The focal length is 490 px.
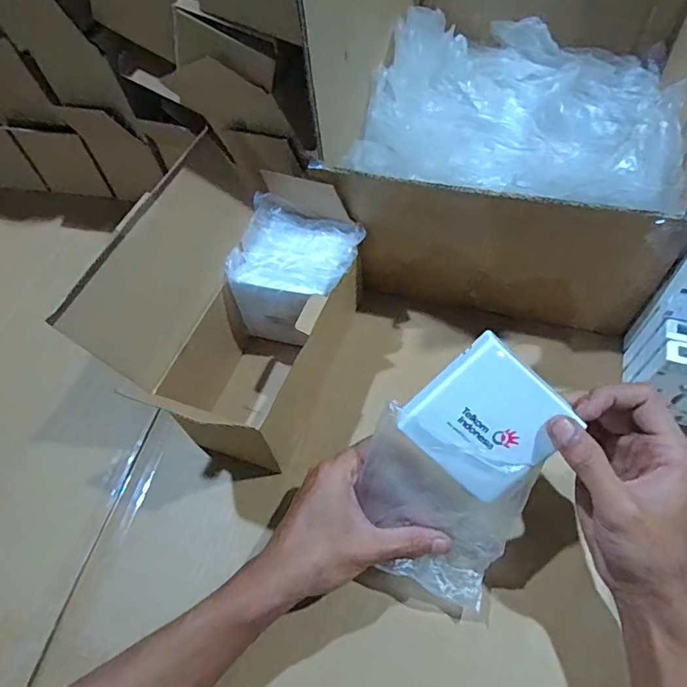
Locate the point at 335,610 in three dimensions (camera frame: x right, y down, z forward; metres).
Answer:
(-0.006, 0.199, 0.368)

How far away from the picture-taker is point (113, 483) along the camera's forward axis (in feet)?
1.416

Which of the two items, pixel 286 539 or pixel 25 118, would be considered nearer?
pixel 286 539

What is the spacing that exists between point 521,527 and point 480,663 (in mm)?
100

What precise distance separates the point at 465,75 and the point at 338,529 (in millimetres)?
451

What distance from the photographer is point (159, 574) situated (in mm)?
395

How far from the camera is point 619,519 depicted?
0.282 m

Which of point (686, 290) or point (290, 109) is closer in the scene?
point (686, 290)

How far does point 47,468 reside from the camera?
0.437 metres

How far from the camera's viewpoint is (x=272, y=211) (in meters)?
0.458

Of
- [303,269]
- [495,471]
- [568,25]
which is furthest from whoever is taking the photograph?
[568,25]

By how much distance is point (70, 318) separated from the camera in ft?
1.089

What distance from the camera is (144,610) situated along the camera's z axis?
383 millimetres

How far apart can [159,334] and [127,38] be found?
29.6 centimetres

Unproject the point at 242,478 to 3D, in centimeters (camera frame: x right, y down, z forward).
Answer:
(-8.8, 11.7, 42.8)

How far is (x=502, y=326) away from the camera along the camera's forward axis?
1.659ft

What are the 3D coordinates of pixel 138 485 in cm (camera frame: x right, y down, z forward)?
(-17.9, 12.4, 43.0)

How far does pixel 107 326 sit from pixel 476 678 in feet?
1.156

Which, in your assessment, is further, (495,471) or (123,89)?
(123,89)

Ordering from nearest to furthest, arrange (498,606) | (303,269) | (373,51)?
(498,606), (303,269), (373,51)

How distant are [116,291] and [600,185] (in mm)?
366

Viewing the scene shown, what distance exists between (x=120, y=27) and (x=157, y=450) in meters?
0.389

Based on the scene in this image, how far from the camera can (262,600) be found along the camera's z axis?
31.5cm
